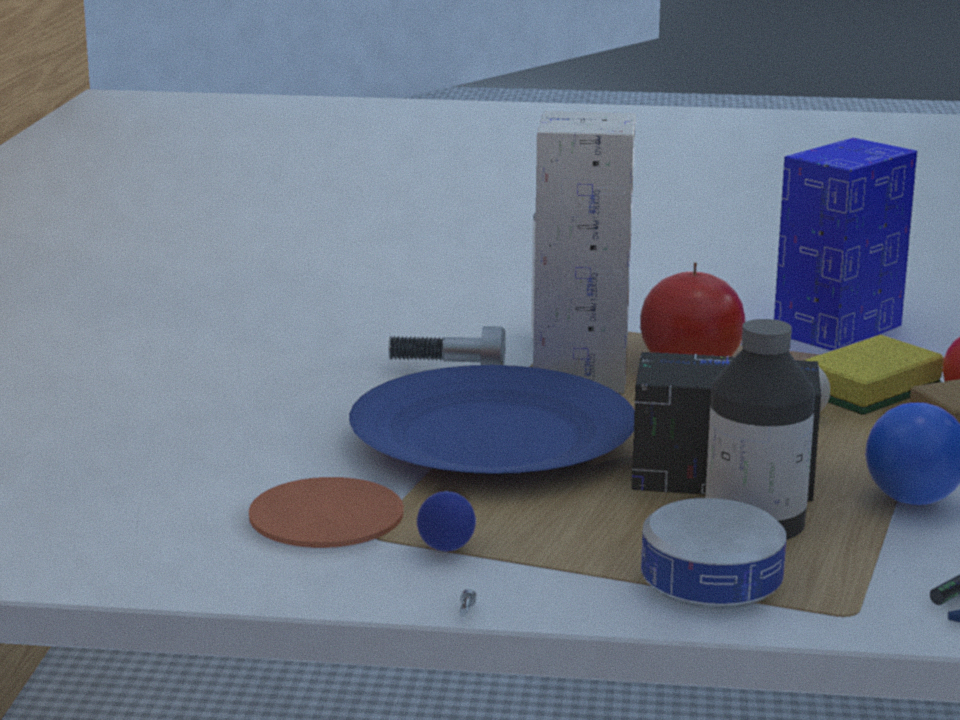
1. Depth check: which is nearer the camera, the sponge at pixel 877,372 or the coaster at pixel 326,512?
the coaster
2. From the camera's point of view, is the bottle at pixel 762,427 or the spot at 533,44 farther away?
the spot at 533,44
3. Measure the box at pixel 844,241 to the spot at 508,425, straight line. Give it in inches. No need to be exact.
~13 in
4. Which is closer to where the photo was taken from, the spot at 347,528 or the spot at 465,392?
the spot at 347,528
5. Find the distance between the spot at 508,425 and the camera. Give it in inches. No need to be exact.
~51 in
